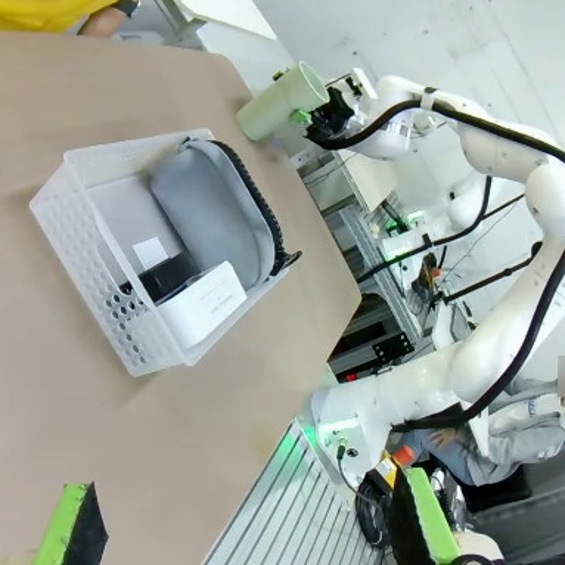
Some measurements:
### Please work out how wide the grey pouch is. Answer in inches. Round it. Just the number.
4

### how long is the grey pouch
Answer in inches. Round it. Just the number.
7

### Camera-wise, the grey pouch or the white perforated basket, which is closer?
white perforated basket

